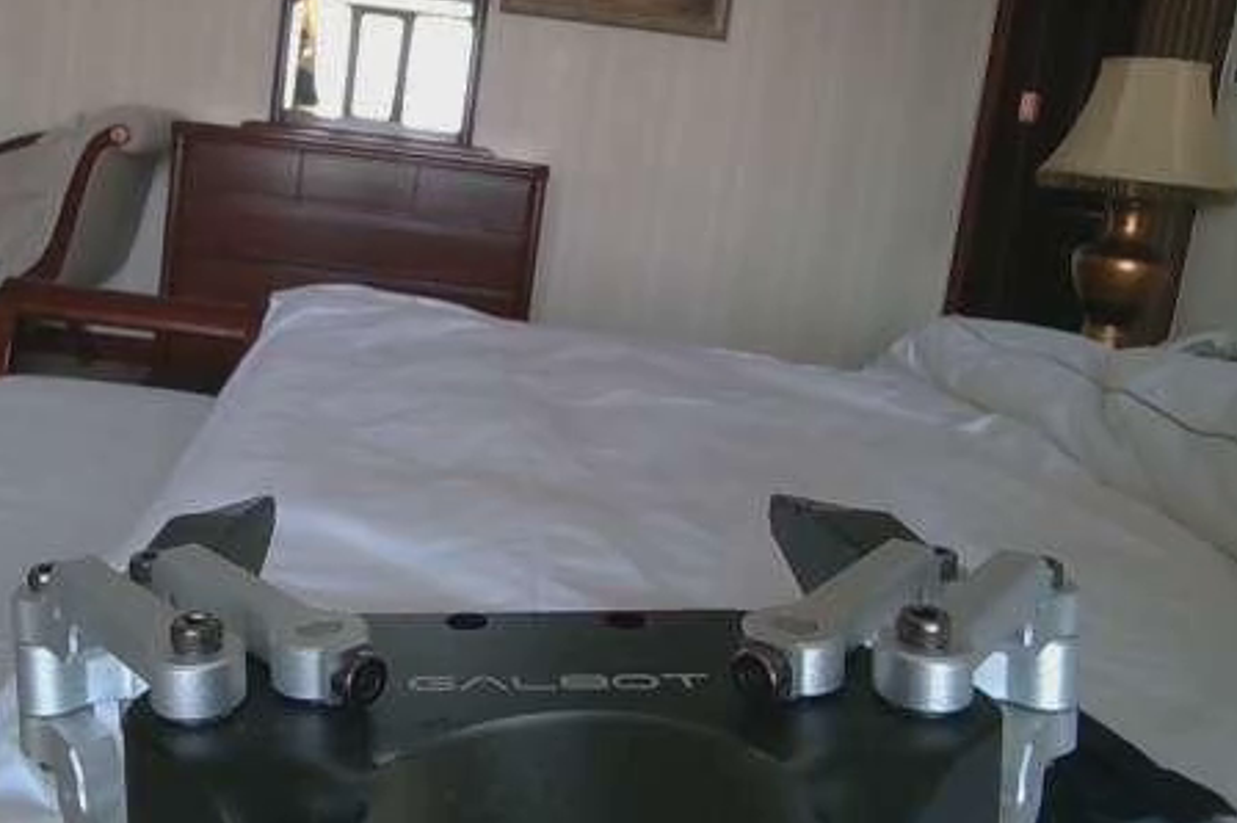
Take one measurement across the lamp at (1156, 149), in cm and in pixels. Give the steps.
Real size ≈ 57.8 cm
Edges: (1075, 285), (1208, 65)
Size in the image = √((1208 - 1075)² + (285 - 65)²) = 257 px
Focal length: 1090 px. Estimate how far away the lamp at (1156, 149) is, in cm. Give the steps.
Distance = focal length × real size / size in the image = 1090 × 57.8 / 257 = 245.1 cm
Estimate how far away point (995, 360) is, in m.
1.679
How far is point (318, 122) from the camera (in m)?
3.702
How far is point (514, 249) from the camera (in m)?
3.350
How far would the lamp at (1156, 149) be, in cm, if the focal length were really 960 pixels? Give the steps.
Distance = focal length × real size / size in the image = 960 × 57.8 / 257 = 215.9 cm
